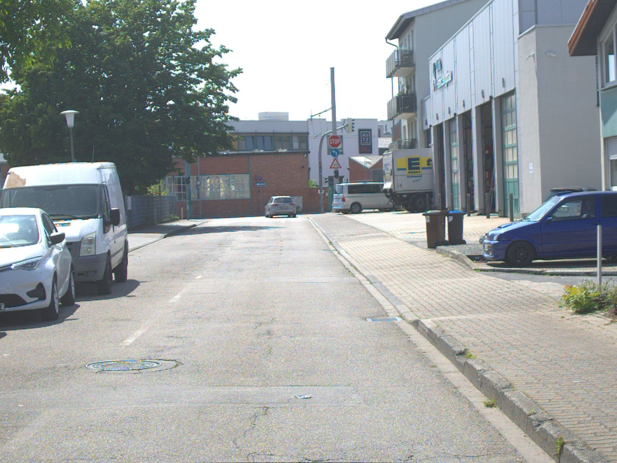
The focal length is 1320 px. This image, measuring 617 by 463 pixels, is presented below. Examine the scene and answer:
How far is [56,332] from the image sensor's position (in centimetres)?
1627

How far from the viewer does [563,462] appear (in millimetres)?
7559

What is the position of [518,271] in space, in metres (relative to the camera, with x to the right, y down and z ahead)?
(3.94, 0.73, 24.79)

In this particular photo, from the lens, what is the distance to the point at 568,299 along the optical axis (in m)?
18.1

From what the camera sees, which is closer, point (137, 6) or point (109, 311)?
point (109, 311)

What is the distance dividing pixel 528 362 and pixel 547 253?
14075 mm

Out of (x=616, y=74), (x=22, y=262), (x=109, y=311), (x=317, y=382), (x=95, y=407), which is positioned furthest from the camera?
(x=616, y=74)

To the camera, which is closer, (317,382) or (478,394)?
(478,394)

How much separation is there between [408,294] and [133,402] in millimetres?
11389

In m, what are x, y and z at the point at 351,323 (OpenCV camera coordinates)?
(0.55, 1.17, 17.00)

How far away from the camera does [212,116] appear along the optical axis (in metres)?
65.5

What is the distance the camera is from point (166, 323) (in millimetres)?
16864

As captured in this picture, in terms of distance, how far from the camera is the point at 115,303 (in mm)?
20766

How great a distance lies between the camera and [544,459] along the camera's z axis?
776 centimetres

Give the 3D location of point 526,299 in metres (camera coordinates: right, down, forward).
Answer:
(3.06, 0.94, 18.58)

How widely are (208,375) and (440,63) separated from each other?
69.8 meters

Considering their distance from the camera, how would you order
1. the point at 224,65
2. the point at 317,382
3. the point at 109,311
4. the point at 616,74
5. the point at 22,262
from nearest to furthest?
the point at 317,382 → the point at 22,262 → the point at 109,311 → the point at 616,74 → the point at 224,65

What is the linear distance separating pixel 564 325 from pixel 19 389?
6.26 meters

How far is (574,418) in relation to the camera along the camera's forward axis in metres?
8.48

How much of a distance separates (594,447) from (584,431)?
1.42 feet

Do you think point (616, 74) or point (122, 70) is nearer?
point (616, 74)

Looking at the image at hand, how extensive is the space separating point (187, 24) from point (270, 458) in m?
59.6

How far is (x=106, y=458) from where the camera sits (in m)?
7.85
